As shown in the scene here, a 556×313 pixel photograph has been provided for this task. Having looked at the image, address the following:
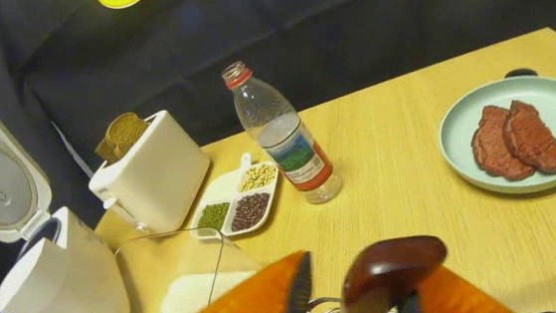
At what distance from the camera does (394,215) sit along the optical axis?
333 millimetres

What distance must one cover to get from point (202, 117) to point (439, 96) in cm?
61.9

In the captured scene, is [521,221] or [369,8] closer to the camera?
[521,221]

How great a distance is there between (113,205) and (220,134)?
43.8cm

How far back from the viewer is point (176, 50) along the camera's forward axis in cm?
75.2

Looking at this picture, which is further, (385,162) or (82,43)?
(82,43)

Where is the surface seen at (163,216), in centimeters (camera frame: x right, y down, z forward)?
(-20.4, 12.2, 53.2)

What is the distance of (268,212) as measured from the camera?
442mm

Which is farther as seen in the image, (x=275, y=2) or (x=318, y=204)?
(x=275, y=2)

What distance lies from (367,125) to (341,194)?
153mm

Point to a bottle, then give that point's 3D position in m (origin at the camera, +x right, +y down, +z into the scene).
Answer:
(284,137), at (0.007, -0.024, 0.357)

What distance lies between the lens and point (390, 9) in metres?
0.569

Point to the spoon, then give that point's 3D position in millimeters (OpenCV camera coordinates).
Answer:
(377, 306), at (32, 62, 100)

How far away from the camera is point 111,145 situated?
51.9 centimetres

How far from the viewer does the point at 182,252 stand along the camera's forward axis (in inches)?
18.95

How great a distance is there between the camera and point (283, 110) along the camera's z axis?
353mm

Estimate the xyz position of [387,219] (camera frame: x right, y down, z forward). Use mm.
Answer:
(117, 82, 334)

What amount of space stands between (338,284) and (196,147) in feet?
1.466

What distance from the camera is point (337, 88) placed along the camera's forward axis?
2.361 ft
